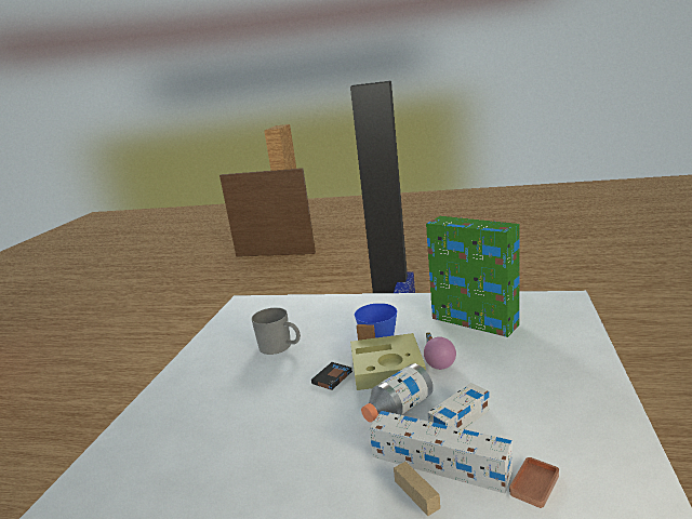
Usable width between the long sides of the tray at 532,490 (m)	0.04
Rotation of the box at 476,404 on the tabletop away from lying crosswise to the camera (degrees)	39
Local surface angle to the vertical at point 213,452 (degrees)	90
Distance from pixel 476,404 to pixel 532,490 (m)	0.18
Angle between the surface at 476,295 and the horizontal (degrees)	90
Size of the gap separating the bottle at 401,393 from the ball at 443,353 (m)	0.07
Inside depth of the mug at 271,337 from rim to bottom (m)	0.08
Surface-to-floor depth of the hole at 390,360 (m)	0.01
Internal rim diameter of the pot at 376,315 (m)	0.10
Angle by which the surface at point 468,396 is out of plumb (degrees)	89
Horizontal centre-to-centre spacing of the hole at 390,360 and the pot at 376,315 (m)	0.16
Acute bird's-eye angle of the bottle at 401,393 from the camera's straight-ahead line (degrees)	52
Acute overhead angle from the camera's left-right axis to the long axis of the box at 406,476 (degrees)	60
